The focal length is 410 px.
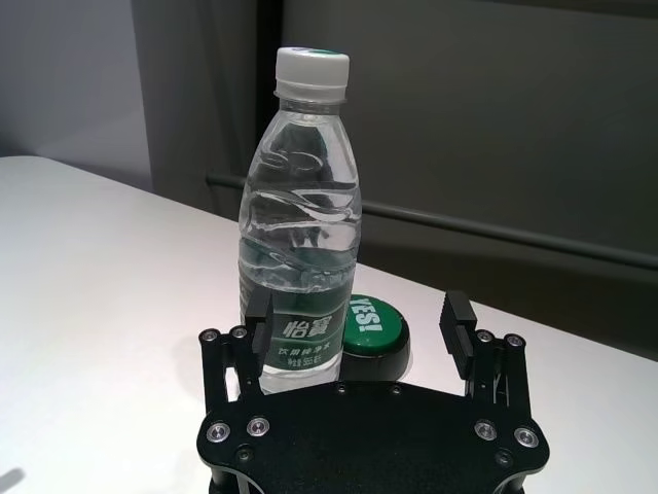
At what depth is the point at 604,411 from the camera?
0.995 ft

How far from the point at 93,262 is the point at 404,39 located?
2.056 ft

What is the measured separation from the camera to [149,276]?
1.272 ft

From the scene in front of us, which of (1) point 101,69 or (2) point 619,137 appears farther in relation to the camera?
(2) point 619,137

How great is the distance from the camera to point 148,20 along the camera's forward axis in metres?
0.499

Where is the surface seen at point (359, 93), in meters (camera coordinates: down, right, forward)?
(-0.308, 0.054, 0.788)

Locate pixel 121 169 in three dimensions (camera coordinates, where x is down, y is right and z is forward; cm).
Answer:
(-11.9, -30.3, 58.3)

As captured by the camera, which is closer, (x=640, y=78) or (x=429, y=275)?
(x=640, y=78)

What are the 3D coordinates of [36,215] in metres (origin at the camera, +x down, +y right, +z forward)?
(-0.042, -0.341, 0.464)

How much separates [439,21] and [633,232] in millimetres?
535

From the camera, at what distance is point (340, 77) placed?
0.550 ft

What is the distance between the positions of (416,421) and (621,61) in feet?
2.587

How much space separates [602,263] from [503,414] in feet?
2.832

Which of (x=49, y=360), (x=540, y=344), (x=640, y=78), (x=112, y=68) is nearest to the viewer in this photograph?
(x=49, y=360)

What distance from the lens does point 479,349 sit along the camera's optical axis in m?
0.141

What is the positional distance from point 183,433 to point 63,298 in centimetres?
18.3

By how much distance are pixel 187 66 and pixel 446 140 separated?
0.478 m

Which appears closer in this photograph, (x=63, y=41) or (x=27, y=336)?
(x=27, y=336)

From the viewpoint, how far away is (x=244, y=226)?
196 millimetres

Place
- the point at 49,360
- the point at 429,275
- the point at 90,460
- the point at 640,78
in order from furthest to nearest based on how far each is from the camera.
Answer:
the point at 429,275, the point at 640,78, the point at 49,360, the point at 90,460

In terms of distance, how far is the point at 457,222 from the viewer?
669 mm

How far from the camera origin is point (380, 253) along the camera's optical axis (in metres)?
0.948

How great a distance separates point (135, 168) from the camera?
1.884 feet
